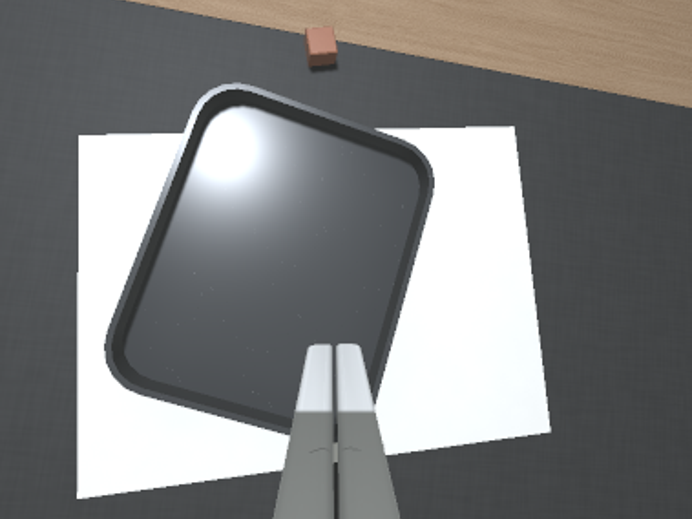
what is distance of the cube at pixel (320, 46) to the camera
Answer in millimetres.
377
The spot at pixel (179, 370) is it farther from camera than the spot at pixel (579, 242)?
No.
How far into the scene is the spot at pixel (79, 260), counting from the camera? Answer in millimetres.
369
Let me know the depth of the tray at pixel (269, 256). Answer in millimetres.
392
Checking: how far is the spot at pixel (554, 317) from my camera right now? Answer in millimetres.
439
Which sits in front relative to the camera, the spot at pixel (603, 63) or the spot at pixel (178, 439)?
spot at pixel (178, 439)
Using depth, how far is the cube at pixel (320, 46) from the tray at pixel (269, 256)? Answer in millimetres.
196
